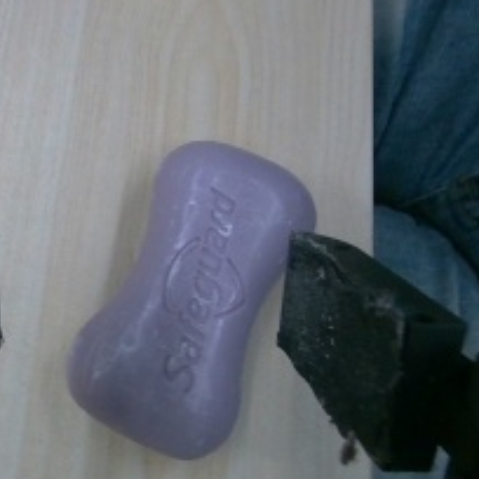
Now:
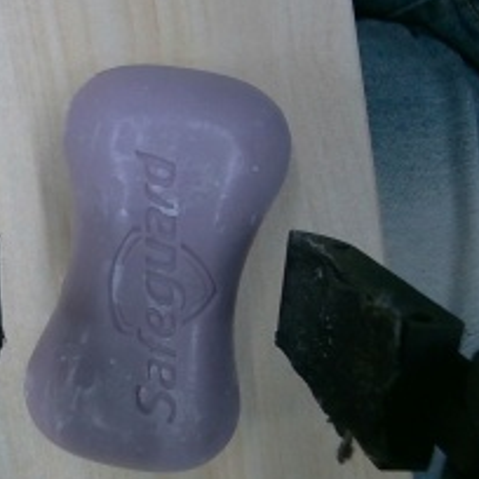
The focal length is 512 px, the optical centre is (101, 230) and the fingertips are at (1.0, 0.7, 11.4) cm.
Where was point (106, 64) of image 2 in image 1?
[197, 139]
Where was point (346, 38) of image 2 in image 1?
[365, 176]
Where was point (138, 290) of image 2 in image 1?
[188, 283]
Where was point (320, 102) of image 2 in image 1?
[340, 214]
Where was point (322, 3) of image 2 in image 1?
[352, 150]
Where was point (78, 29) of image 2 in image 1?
[179, 119]
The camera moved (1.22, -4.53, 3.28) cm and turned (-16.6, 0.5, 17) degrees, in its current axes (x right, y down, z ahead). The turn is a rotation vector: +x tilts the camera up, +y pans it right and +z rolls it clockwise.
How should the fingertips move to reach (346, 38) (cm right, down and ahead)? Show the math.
Same point in image 1: (365, 176)
Lens distortion: small
Without the rotation = (365, 176) rotated by (16.6, -0.5, -17) degrees = (333, -66)
Shift in y = -66 − 38 = -104 px
Pixels from centre = -66 − 230 = -296 px
Depth = (focal length × move down − pixels from centre × move ahead) / shift = (512 × (-4.53) − (-296) × 3.28) / (-104) = (-2319.36 − (-970.88)) / (-104) = -1348.48 / (-104) = 13.0 cm
Right of the camera = (x − centre x) × depth / focal length = (346 − 101) × 13.0 / 512 = 6.2 cm
Down from the camera = (y − centre y) × depth / focal length = (38 − 230) × 13.0 / 512 = -4.9 cm
From the fingertips = (right, down, depth) − fingertips = (6.2, -4.9, 13.0) − (1.0, 0.7, 11.4) = (5.2, -5.6, 1.6) cm
Between the fingers? no
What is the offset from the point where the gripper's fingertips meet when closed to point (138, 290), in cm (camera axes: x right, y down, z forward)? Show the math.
Same point in image 1: (188, 283)
Lens distortion: small
Without the rotation = (188, 283) rotated by (16.6, -0.5, -17) degrees = (175, 108)
Shift in y = 108 − 290 = -182 px
Pixels from centre = 108 − 230 = -122 px
Depth = (focal length × move down − pixels from centre × move ahead) / shift = (512 × (-4.53) − (-122) × 3.28) / (-182) = (-2319.36 − (-400.16)) / (-182) = -1919.2 / (-182) = 10.5 cm
Right of the camera = (x − centre x) × depth / focal length = (138 − 101) × 10.5 / 512 = 0.8 cm
Down from the camera = (y − centre y) × depth / focal length = (290 − 230) × 10.5 / 512 = 1.2 cm
From the fingertips = (right, down, depth) − fingertips = (0.8, 1.2, 10.5) − (1.0, 0.7, 11.4) = (-0.2, 0.5, -0.9) cm
Between the fingers? yes
